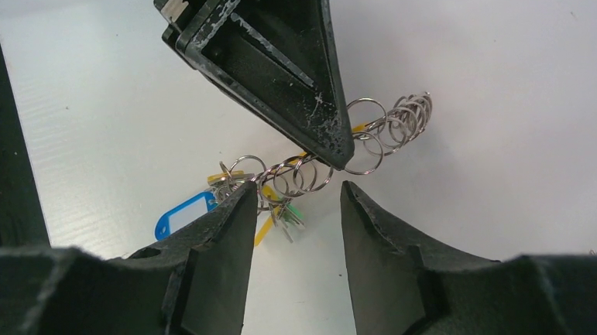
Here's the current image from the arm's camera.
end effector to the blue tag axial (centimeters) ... 2.7
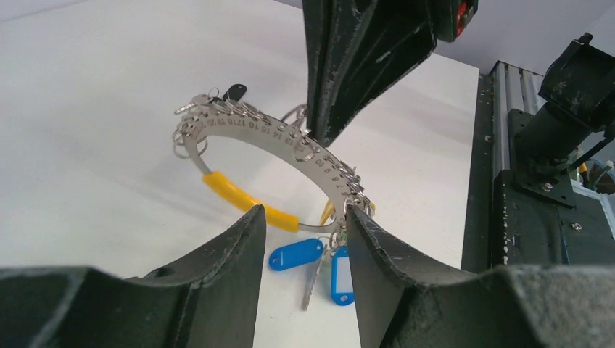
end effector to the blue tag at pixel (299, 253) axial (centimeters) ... 3.3
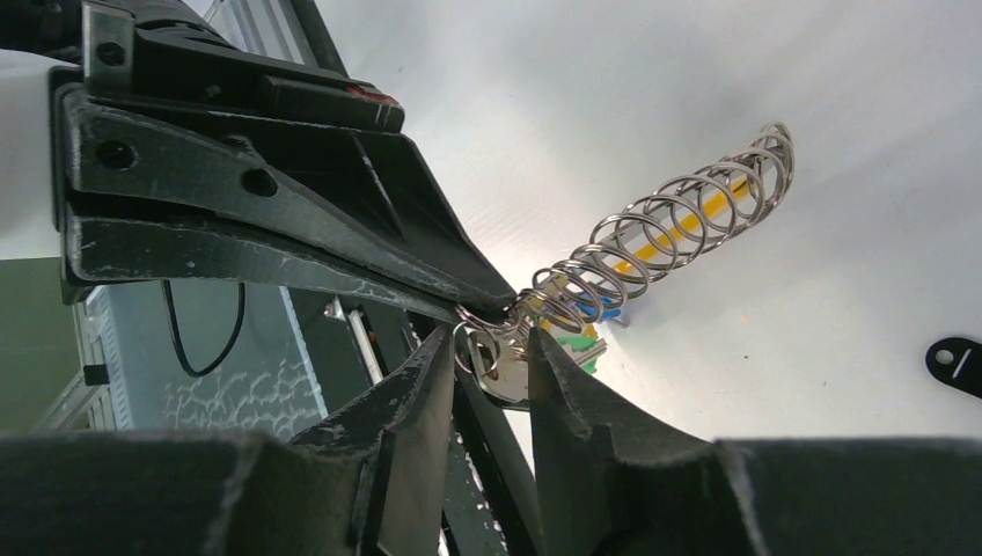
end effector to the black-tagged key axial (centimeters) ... 2.7
